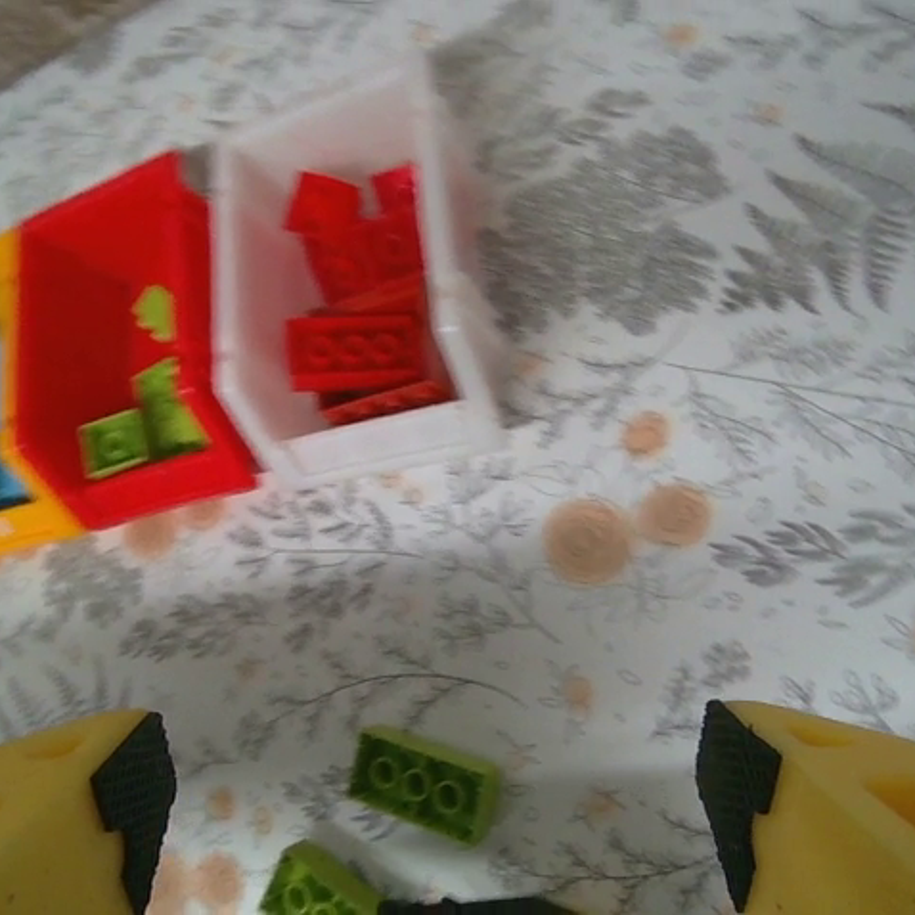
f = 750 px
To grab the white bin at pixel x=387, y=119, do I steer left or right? left
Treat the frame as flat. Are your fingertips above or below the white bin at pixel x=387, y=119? below
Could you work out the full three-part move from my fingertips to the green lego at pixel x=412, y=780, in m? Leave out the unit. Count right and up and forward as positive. [-0.005, -0.200, 0.171]
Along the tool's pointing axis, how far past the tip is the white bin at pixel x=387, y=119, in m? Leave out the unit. 0.322
